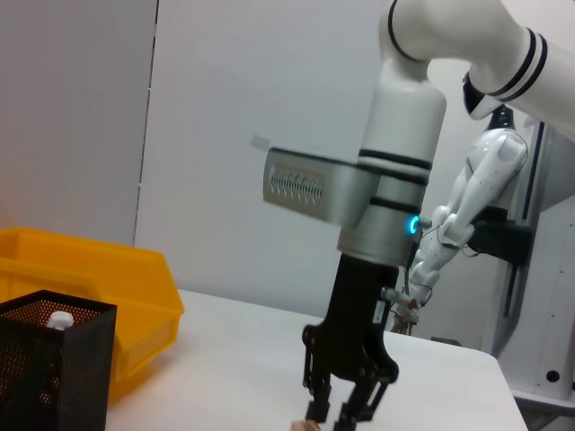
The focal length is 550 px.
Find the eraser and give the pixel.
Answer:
[306, 426]

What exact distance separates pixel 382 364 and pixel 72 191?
1.676 feet

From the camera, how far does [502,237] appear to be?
1.976 metres

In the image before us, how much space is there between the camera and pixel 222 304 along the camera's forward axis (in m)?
0.877

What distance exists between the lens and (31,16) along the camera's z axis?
62.6 centimetres

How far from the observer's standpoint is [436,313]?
8.377 ft

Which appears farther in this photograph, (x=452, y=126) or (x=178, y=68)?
(x=452, y=126)

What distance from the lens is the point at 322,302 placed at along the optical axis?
3.017ft

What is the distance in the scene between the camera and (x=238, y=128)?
2.952 feet

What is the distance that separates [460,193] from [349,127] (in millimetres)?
1302

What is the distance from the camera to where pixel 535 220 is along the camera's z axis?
195.8 centimetres

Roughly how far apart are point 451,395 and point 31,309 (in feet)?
1.531

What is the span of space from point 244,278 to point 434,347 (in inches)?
12.81

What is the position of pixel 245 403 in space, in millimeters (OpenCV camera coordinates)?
(-37, 187, 554)

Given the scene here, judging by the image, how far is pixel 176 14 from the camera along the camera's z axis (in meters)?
0.888

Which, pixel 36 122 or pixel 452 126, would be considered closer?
pixel 36 122

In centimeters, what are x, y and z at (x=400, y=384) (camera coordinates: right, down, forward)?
(14.1, 19.9, 65.6)

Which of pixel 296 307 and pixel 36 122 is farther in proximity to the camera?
pixel 296 307
